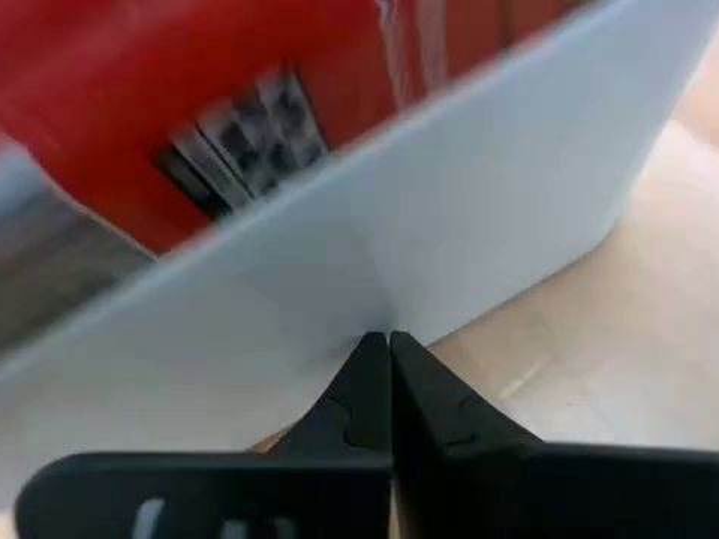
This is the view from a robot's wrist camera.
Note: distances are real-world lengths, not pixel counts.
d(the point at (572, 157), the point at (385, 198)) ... 0.04 meters
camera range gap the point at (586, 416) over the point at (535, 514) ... 0.07 meters
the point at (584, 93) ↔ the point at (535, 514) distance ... 0.06 meters
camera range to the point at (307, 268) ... 0.08 meters
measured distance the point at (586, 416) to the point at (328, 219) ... 0.08 meters
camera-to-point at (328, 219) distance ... 0.07 meters
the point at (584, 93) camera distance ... 0.08 meters
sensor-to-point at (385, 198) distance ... 0.08 meters
